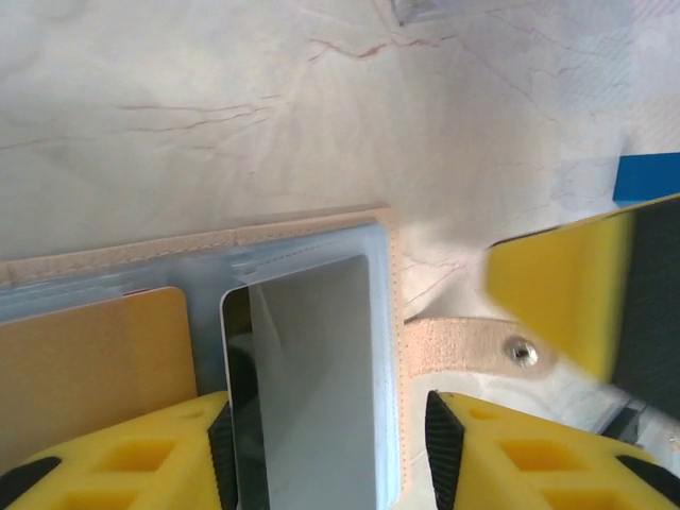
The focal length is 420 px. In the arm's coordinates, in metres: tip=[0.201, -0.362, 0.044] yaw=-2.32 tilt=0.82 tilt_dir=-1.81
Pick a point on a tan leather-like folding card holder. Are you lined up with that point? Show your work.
Tan leather-like folding card holder: at (299, 222)
Spot straight below the gripper: (278, 385)
Gap right in the image ~ 0.009 m
Gap up in the image ~ 0.041 m
Image right, in the arm's axes = (cos(yaw), sin(yaw)) = (cos(-2.32), sin(-2.32)) = (-0.681, -0.732)
Image up, in the arm's axes = (-sin(yaw), cos(yaw)) = (0.732, -0.681)
Move = gap right * image right + gap up * image up = 0.009 * (-0.681, -0.732) + 0.041 * (0.732, -0.681) = (0.024, -0.035) m
Goal = tip + move = (0.201, -0.362) + (0.024, -0.035) = (0.225, -0.397) m
Length of the move = sqrt(0.024**2 + (-0.035)**2) = 0.042 m
Lined up (within 0.02 m)? 0.042 >= 0.02, so no
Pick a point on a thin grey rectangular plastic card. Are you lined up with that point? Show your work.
Thin grey rectangular plastic card: at (313, 360)
Spot straight below the gripper: (278, 385)
Gap right in the image ~ 0.011 m
Gap up in the image ~ 0.004 m
Image right, in the arm's axes = (cos(yaw), sin(yaw)) = (cos(-2.32), sin(-2.32)) = (-0.681, -0.732)
Image up, in the arm's axes = (-sin(yaw), cos(yaw)) = (0.732, -0.681)
Move = gap right * image right + gap up * image up = 0.011 * (-0.681, -0.732) + 0.004 * (0.732, -0.681) = (-0.005, -0.011) m
Goal = tip + move = (0.201, -0.362) + (-0.005, -0.011) = (0.196, -0.373) m
Length of the move = sqrt((-0.005)**2 + (-0.011)**2) = 0.012 m
Lined up (within 0.02 m)? 0.012 < 0.02, so yes
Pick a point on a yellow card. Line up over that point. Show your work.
Yellow card: at (96, 360)
Spot straight below the gripper: (278, 385)
Gap right in the image ~ -0.042 m
Gap up in the image ~ 0.017 m
Image right, in the arm's axes = (cos(yaw), sin(yaw)) = (cos(-2.32), sin(-2.32)) = (-0.681, -0.732)
Image up, in the arm's axes = (-sin(yaw), cos(yaw)) = (0.732, -0.681)
Move = gap right * image right + gap up * image up = -0.042 * (-0.681, -0.732) + 0.017 * (0.732, -0.681) = (0.041, 0.019) m
Goal = tip + move = (0.201, -0.362) + (0.041, 0.019) = (0.242, -0.343) m
Length of the move = sqrt(0.041**2 + 0.019**2) = 0.045 m
Lined up before moving (within 0.02 m)? 0.045 >= 0.02, so no
